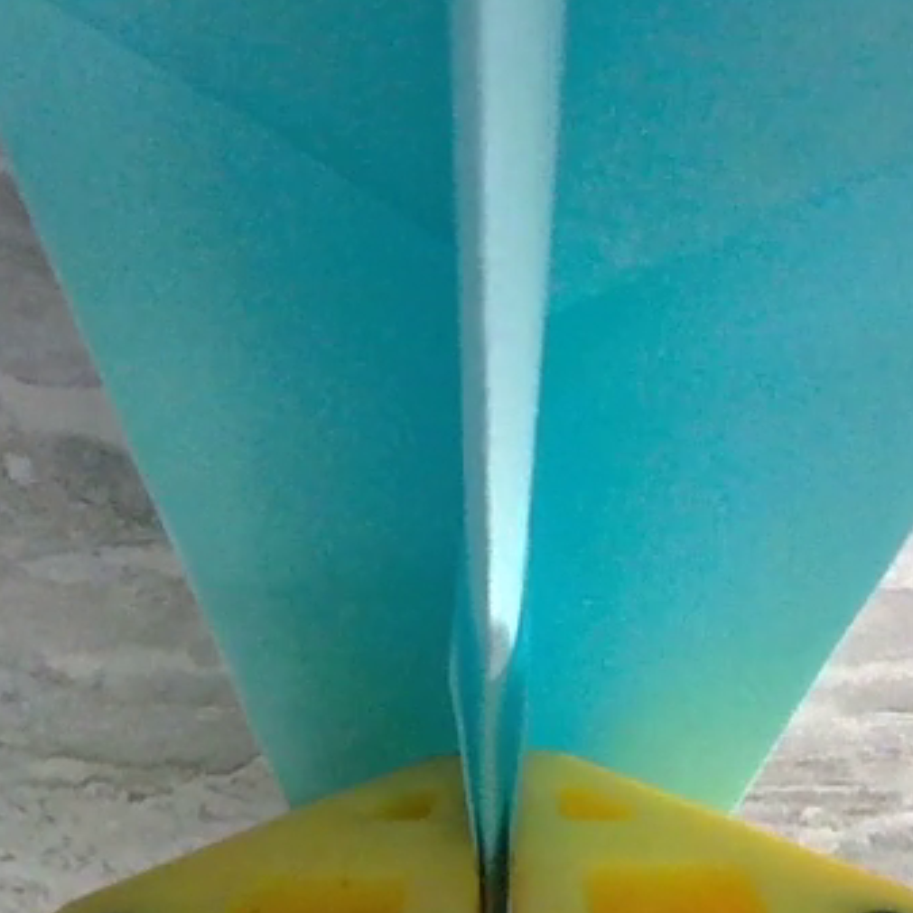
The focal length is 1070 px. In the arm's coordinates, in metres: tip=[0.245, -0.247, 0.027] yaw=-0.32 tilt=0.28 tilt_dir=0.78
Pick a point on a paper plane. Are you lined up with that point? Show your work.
Paper plane: pixel (787, 302)
Going straight down, the gripper lands at: (473, 734)
Offset right in the image ≈ 0.028 m
Offset up in the image ≈ 0.044 m
Image right, in the arm's axes = (cos(yaw), sin(yaw)) = (cos(-0.32), sin(-0.32)) = (0.949, -0.315)
Image up, in the arm's axes = (-sin(yaw), cos(yaw)) = (0.315, 0.949)
Move = offset right * image right + offset up * image up = 0.028 * (0.949, -0.315) + 0.044 * (0.315, 0.949) = (0.040, 0.033) m
Goal = tip + move = (0.245, -0.247) + (0.040, 0.033) = (0.285, -0.214) m
Length of the move = sqrt(0.040^2 + 0.033^2) = 0.052 m
Lined up (within 0.02 m)? 0.052 >= 0.02, so no
